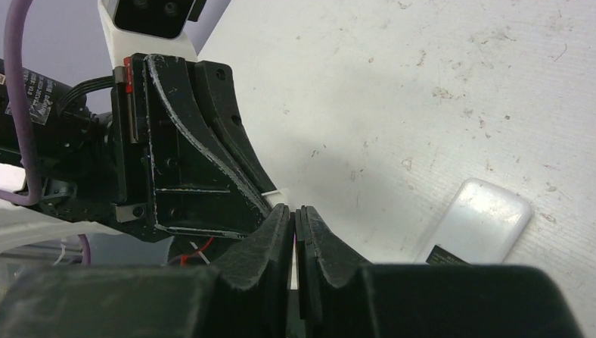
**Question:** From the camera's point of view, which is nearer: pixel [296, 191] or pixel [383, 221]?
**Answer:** Pixel [383, 221]

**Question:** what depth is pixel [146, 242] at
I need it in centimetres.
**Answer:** 52.9 centimetres

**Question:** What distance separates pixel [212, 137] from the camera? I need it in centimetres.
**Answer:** 18.0 centimetres

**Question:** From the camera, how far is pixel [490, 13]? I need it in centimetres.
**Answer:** 32.8 centimetres

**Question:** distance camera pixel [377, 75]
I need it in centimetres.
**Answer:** 38.1 centimetres

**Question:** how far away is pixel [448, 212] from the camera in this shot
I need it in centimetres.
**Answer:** 27.5 centimetres

